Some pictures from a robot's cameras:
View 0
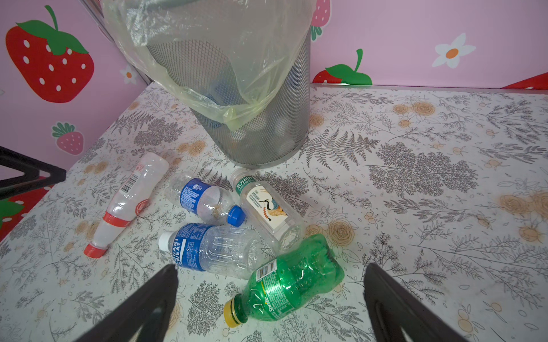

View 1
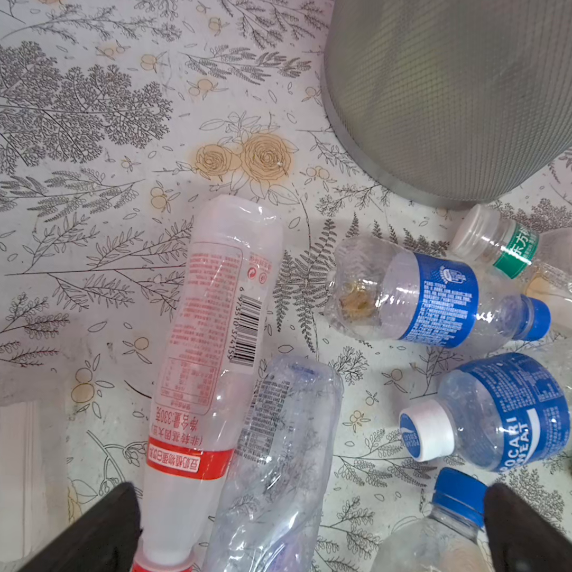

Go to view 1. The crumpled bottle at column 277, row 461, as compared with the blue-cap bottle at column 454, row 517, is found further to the left in the image.
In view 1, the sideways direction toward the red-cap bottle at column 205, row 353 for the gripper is left.
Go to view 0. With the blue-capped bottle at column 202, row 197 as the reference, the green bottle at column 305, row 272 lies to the right in the picture.
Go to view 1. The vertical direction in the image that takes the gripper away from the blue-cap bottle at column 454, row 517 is up.
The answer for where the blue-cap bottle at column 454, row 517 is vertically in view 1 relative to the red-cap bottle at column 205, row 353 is down.
